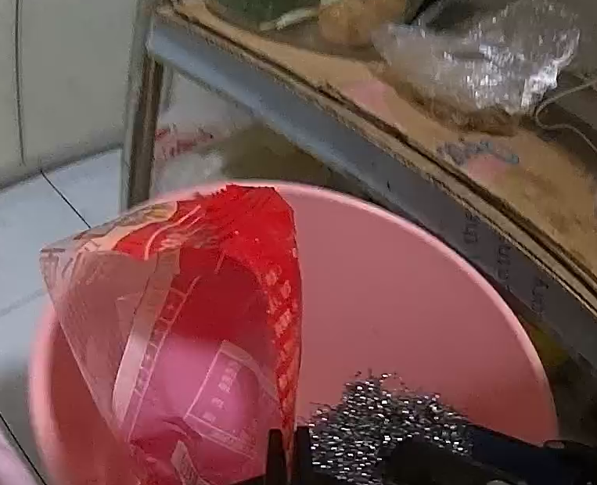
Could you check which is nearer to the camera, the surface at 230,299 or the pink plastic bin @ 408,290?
The surface at 230,299.

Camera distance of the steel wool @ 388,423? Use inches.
Approximately 6.6 inches.

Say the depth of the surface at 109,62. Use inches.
Approximately 36.3 inches.

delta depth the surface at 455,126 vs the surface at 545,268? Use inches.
Approximately 3.0 inches.

